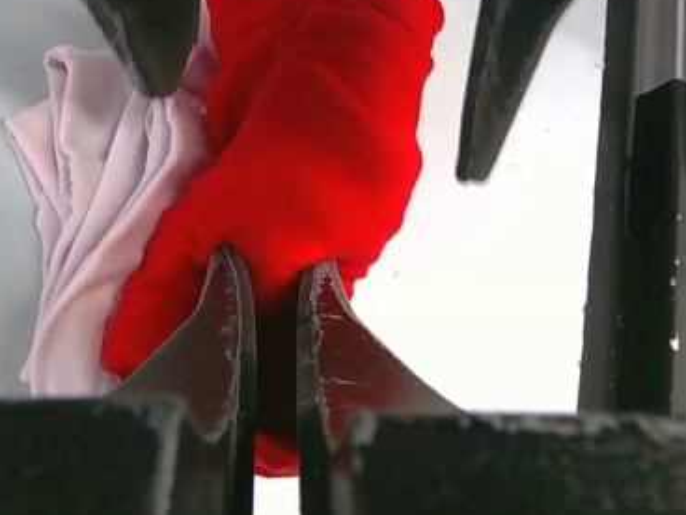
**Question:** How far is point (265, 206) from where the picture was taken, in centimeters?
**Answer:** 13.5 centimeters

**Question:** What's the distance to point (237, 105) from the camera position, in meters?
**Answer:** 0.157 meters

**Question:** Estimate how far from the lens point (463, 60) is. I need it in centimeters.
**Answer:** 23.1 centimeters

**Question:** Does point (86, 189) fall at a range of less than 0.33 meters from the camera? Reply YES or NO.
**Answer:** YES

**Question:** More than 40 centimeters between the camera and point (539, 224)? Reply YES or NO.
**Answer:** NO

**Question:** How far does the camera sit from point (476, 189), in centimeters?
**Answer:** 22.4 centimeters

